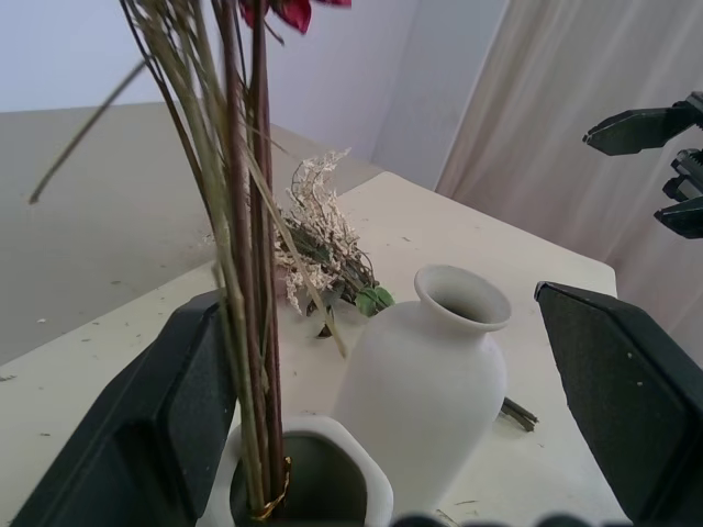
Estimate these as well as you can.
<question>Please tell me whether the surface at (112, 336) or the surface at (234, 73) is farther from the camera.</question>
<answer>The surface at (112, 336)</answer>
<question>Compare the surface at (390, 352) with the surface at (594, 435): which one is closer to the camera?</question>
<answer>The surface at (594, 435)</answer>
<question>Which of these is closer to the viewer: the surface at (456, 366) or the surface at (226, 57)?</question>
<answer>The surface at (226, 57)</answer>
